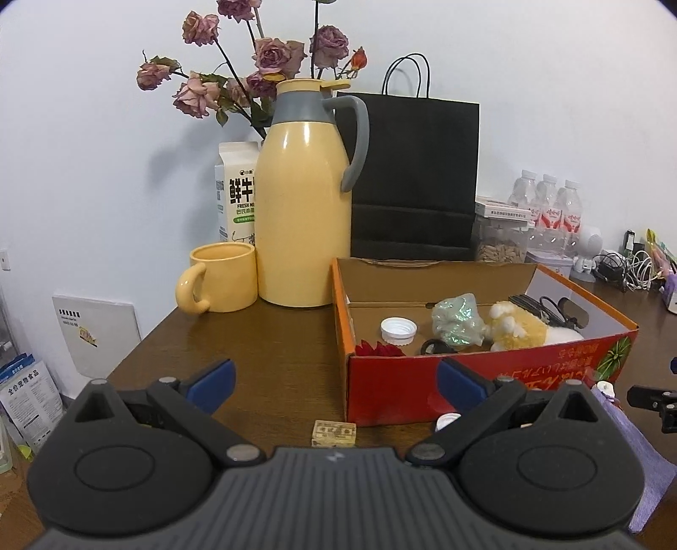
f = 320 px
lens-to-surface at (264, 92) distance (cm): 40.0
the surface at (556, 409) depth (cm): 6.8
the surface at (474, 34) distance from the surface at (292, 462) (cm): 78.2
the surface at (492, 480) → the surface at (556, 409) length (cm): 3.8
